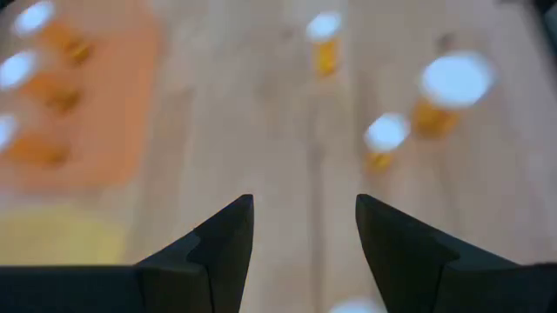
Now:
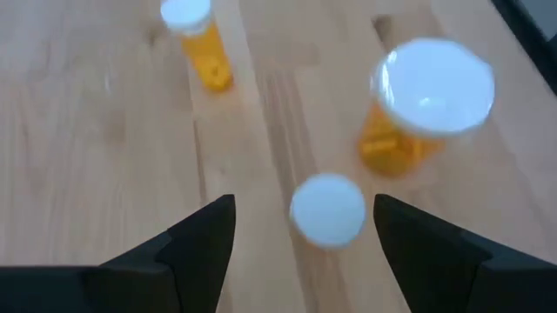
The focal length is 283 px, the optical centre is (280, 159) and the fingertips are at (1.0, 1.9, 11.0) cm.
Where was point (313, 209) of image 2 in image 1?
[376, 134]
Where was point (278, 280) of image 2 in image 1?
[348, 181]
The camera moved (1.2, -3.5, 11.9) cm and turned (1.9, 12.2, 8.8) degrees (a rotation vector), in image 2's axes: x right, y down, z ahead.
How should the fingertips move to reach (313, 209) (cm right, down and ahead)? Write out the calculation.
Match in image 1: (376, 134)
Lens distortion: small
Without the rotation = (376, 134) rotated by (-1.9, -12.2, -8.8) degrees = (309, 135)
Parallax in y = 135 - 209 = -74 px
Pixels from centre = 135 - 159 = -24 px
Depth = (focal length * move down - pixels from centre * move ahead) / parallax = (283 * (-3.5) - (-24) * 11.9) / (-74) = (-990.5 - (-285.6)) / (-74) = -704.9 / (-74) = 9.5 cm
Right of the camera = (x - centre x) * depth / focal length = (313 - 280) * 9.5 / 283 = 1.1 cm
Down from the camera = (y - centre y) * depth / focal length = (209 - 159) * 9.5 / 283 = 1.7 cm
From the fingertips = (right, down, depth) - fingertips = (1.1, 1.7, 9.5) - (1.0, 1.9, 11.0) = (0.1, -0.2, -1.5) cm
Between the fingers? yes
